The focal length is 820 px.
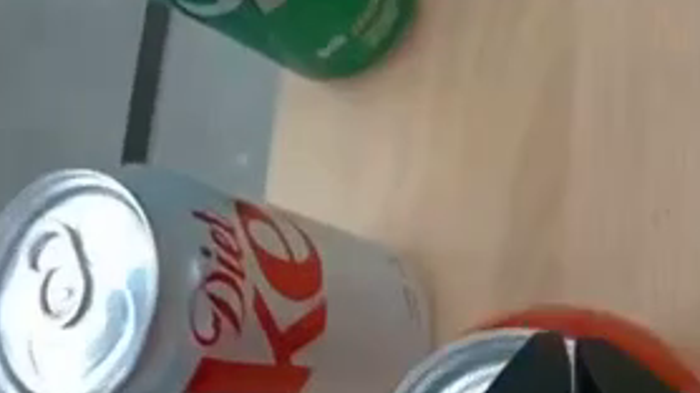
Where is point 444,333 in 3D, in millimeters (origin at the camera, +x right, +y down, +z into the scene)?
(32, 45, 268)

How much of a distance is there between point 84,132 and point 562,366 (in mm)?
1864

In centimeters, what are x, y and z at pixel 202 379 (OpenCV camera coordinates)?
(-3.0, 3.9, 18.1)

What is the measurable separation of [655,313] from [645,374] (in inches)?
6.25

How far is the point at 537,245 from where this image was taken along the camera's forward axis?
10.12 inches

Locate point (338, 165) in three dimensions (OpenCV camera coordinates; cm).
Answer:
(-0.3, -1.1, 30.3)

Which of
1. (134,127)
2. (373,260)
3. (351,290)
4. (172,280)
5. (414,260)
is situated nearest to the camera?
(172,280)

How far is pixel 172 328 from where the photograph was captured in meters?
0.174

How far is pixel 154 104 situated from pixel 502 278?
5.163ft

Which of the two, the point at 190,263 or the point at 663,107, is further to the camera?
the point at 663,107

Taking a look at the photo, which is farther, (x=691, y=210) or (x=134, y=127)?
(x=134, y=127)

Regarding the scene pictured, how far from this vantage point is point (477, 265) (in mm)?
267

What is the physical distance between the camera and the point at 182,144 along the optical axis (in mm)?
1701

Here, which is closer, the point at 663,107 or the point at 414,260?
the point at 663,107

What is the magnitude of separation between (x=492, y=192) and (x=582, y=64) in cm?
5.2

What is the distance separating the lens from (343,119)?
306mm

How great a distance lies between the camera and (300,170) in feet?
1.023

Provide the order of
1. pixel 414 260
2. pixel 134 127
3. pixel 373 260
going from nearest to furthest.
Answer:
pixel 373 260
pixel 414 260
pixel 134 127

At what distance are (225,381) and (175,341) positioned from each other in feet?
0.059

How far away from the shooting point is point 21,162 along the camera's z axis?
1944 mm

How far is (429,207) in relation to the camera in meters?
0.281

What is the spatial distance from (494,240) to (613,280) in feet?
0.139

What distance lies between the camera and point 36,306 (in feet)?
0.614
